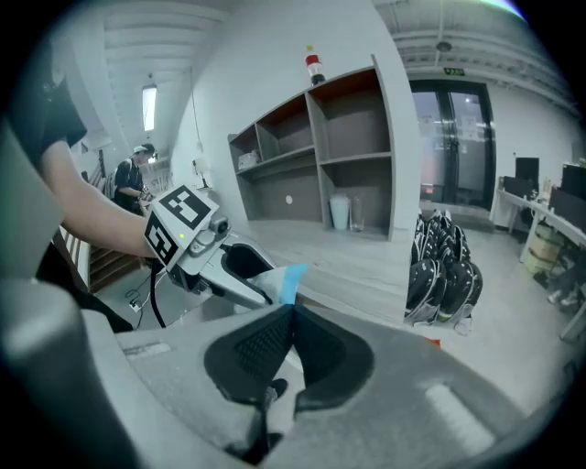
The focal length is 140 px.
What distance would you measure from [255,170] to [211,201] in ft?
2.505

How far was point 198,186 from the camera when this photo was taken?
178.7cm

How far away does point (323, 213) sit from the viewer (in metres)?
0.562

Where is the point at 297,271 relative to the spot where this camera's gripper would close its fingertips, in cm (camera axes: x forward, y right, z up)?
(7.8, 0.9, 0.3)

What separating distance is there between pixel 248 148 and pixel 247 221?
1.664ft

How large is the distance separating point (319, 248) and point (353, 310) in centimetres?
25.2

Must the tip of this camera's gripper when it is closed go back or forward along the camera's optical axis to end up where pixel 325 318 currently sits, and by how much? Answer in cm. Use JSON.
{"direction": "back", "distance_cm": 2.4}

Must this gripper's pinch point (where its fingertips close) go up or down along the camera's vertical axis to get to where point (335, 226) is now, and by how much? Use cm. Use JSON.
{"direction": "up", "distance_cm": 9.0}

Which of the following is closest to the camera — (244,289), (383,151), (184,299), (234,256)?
(244,289)

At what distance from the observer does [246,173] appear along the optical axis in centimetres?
86.1

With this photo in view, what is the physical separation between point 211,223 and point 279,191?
722 millimetres

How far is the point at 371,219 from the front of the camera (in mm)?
555

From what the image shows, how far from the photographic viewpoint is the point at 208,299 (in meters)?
0.869

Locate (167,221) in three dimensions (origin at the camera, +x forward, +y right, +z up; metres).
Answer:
(0.109, -0.129, 0.014)

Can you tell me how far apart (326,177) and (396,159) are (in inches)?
10.86

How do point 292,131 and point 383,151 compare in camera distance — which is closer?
point 383,151

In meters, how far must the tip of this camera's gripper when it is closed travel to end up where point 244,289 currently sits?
0.083

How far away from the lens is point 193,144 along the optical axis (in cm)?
142.4

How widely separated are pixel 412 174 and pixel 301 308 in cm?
57.0

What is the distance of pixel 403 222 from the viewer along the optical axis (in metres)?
0.474

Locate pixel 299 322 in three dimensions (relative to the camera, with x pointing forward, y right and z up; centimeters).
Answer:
(9.5, 0.3, -6.7)

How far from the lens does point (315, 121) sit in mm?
423

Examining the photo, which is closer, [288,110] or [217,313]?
[288,110]

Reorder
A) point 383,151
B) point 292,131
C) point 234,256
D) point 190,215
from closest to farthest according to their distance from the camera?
point 190,215, point 234,256, point 383,151, point 292,131

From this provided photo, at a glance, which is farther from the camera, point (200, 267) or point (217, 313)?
point (217, 313)

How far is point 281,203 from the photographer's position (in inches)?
34.28

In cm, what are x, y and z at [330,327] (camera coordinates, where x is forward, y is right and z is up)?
(7.1, 2.0, -5.4)
